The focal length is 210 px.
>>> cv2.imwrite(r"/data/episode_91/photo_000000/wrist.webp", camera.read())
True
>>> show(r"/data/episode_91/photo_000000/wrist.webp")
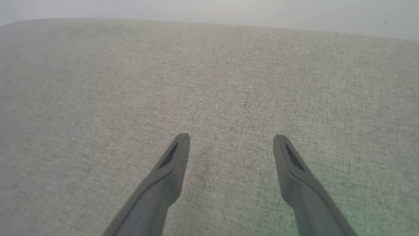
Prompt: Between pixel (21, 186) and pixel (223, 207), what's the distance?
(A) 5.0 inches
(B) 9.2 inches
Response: A

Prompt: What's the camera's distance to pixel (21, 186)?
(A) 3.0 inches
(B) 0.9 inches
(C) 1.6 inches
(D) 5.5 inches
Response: D

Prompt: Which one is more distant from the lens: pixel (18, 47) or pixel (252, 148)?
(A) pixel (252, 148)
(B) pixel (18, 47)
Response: B

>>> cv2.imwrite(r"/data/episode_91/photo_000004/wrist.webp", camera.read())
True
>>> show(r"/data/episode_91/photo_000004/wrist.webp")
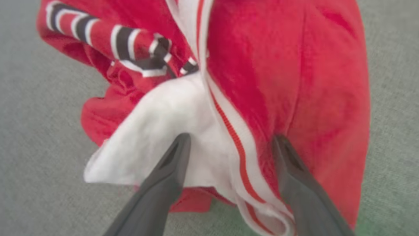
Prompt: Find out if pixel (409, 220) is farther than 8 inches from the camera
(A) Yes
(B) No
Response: B

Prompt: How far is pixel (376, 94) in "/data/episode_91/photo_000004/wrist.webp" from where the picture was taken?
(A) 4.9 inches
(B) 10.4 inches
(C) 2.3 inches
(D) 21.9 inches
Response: A

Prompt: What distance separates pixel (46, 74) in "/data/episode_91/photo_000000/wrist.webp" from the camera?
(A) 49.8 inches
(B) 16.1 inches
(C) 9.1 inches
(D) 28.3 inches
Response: C

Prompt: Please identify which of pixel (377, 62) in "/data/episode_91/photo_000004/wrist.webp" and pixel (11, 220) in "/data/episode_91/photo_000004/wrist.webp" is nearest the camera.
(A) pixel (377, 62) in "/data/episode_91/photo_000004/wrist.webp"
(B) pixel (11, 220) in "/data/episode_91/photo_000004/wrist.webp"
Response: A

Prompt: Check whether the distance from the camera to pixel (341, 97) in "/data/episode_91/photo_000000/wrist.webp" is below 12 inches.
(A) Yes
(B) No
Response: A

